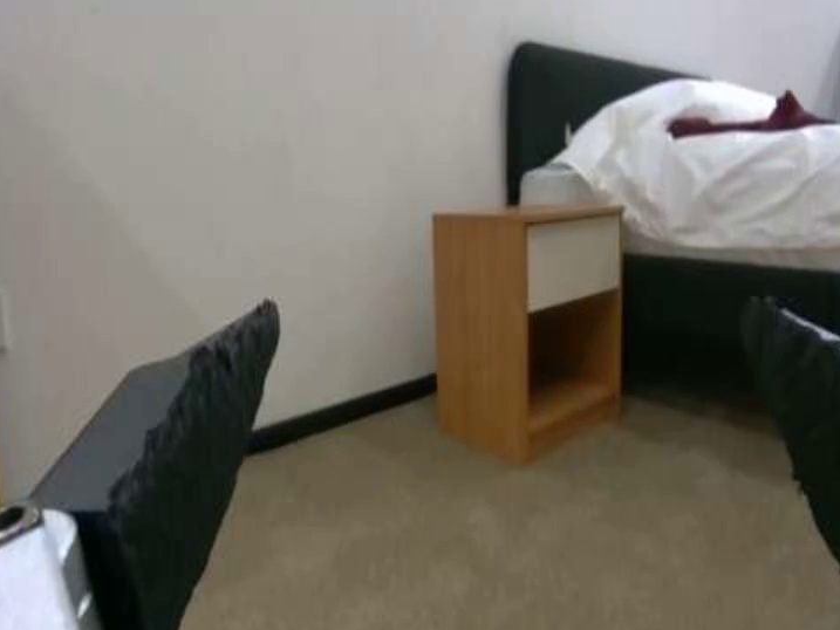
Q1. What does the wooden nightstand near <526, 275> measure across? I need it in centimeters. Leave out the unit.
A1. 47.9

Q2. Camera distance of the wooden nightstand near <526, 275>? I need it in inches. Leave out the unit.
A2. 48.1

